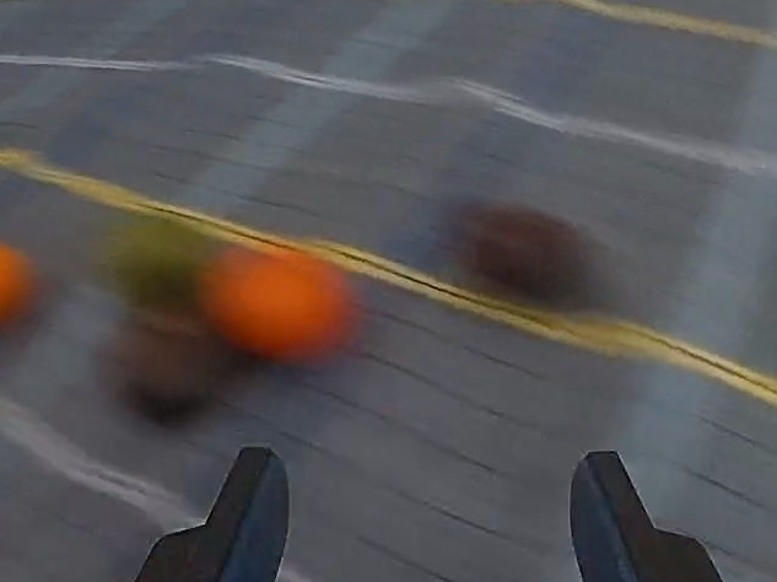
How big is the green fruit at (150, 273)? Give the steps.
Physical size ≈ 3.3 cm
Endpoints: (138, 307), (171, 217)
Size in the image = √((171 − 138)² + (307 − 217)²) = 96 px
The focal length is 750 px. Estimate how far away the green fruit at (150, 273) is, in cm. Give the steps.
Distance from the camera = focal length × physical size ÷ size in the image = 750 × 3.3 ÷ 96 = 25.8 cm
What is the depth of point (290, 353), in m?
0.22
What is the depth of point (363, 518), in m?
0.19
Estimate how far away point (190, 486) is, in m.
0.20
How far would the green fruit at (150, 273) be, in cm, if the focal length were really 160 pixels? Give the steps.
Distance from the camera = focal length × physical size ÷ size in the image = 160 × 3.3 ÷ 96 = 5.5 cm
